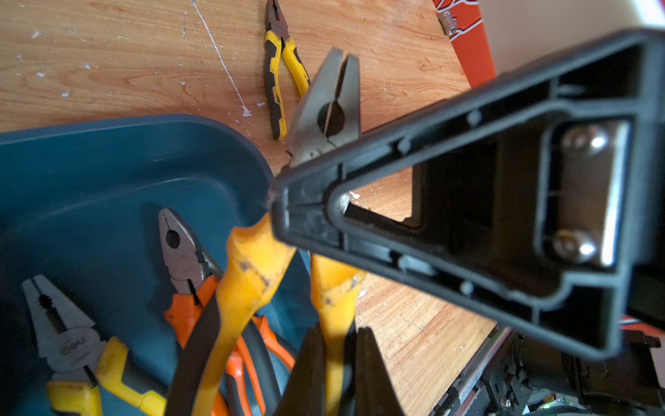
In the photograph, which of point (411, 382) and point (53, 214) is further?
point (411, 382)

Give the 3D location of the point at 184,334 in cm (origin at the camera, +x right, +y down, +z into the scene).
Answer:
(-9.6, 7.7, 16.5)

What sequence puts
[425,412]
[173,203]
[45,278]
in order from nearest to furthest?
[45,278]
[173,203]
[425,412]

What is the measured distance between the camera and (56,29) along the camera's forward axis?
18.8 centimetres

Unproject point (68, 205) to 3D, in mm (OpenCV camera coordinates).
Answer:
(-173, -2, 165)

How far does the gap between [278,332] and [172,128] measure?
0.164 m

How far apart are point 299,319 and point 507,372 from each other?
330mm

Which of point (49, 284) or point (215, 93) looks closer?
point (49, 284)

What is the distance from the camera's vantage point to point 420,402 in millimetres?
269

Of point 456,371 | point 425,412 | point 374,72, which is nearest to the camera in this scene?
point 425,412

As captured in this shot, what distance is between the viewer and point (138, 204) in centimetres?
18.5

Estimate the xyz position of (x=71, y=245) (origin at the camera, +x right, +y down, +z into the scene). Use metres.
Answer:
(-0.167, 0.022, 0.162)

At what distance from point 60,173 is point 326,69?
6.66 inches

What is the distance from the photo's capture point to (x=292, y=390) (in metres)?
0.060

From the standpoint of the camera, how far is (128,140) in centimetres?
15.0

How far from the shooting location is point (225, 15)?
0.886 ft

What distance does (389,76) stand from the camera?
1.330 ft

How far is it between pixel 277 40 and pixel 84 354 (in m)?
0.299

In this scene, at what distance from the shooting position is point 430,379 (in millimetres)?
284

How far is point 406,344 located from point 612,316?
0.834 feet

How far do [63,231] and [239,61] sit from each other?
0.206 metres

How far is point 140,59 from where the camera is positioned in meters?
0.213

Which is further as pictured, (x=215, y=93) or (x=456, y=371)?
(x=456, y=371)
